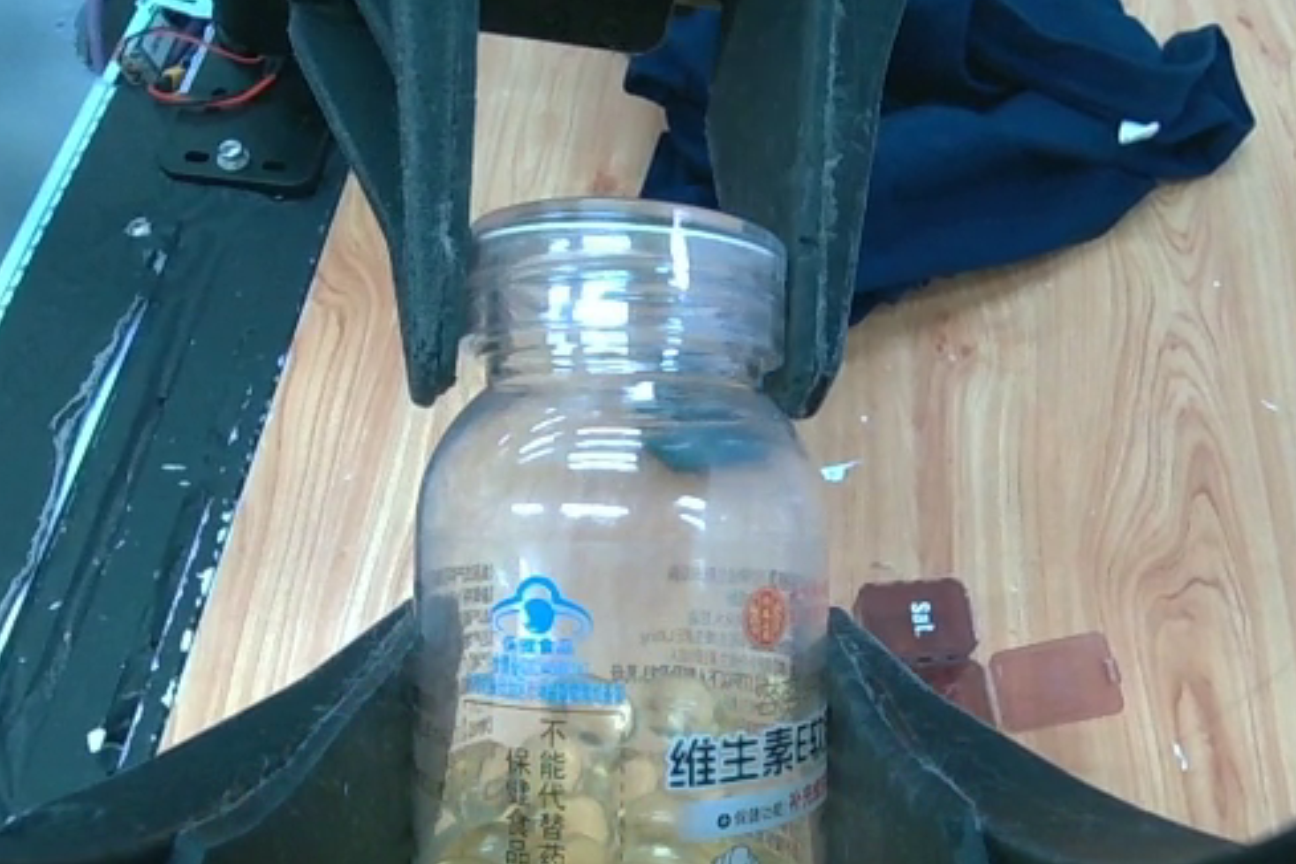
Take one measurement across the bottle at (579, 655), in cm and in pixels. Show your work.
True span ≈ 4.4 cm
Opposite edges: (421, 654), (821, 657)
Span in the image = sqrt((821 - 421)^2 + (657 - 654)^2) = 400 px
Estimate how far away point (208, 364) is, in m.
0.413
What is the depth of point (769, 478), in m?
0.111
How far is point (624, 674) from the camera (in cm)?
10.3
